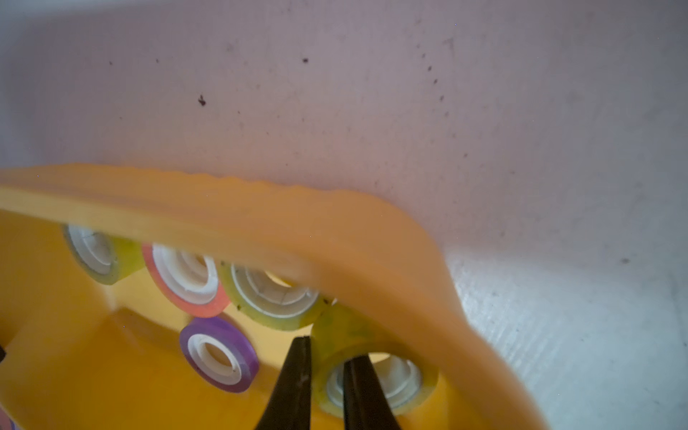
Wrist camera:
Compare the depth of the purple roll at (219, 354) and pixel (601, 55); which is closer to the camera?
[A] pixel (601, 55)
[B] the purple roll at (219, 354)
A

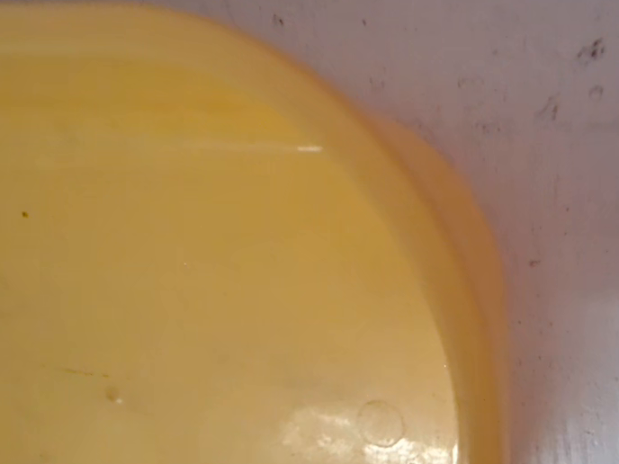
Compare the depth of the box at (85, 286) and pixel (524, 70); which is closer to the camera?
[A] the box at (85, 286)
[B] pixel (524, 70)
B

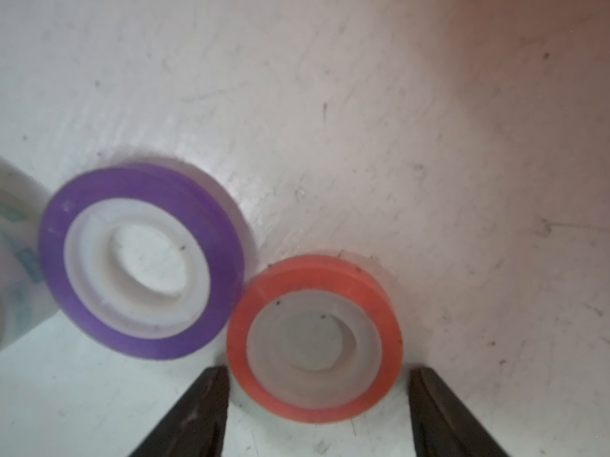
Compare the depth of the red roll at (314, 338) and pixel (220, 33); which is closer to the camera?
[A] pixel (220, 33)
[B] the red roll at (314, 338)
A

